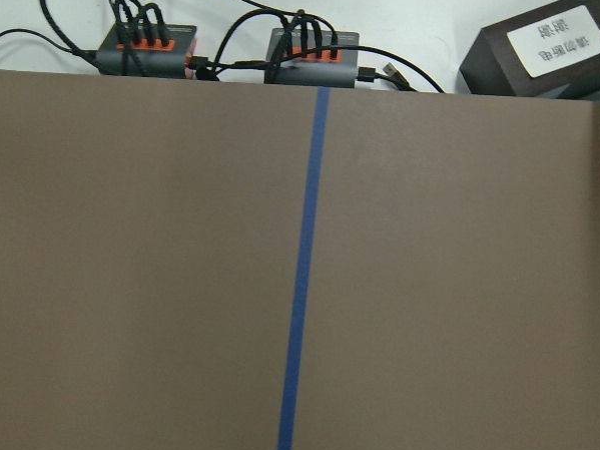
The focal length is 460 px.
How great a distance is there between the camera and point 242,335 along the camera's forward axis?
0.34 metres

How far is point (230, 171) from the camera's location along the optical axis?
14.52 inches

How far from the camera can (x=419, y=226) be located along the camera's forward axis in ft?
1.17

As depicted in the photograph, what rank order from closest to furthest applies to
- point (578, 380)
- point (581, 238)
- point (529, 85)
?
point (578, 380), point (581, 238), point (529, 85)

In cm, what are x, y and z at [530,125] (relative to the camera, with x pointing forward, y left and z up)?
(37.2, -18.6, 8.0)

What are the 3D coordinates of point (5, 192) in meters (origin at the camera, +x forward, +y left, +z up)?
(0.369, 0.235, 0.026)

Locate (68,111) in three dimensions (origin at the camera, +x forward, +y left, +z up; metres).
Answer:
(0.382, 0.191, 0.093)

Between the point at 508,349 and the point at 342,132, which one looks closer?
the point at 508,349

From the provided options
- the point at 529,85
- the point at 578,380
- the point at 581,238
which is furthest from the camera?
the point at 529,85

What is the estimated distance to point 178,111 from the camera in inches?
14.97

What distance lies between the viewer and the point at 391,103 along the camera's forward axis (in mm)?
378

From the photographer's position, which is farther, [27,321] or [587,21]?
[587,21]

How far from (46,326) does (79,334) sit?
2.6cm

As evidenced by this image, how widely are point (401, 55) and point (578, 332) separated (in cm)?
31.9

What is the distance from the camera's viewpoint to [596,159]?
36.6 cm

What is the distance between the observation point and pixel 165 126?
0.38 meters

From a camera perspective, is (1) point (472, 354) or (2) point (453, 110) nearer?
(1) point (472, 354)

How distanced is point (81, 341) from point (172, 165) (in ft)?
0.49

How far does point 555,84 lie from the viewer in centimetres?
41.4

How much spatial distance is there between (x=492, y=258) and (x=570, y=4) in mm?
265

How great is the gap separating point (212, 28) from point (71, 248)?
29.1cm

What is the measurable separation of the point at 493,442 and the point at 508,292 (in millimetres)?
107

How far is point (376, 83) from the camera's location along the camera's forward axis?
48.4 centimetres
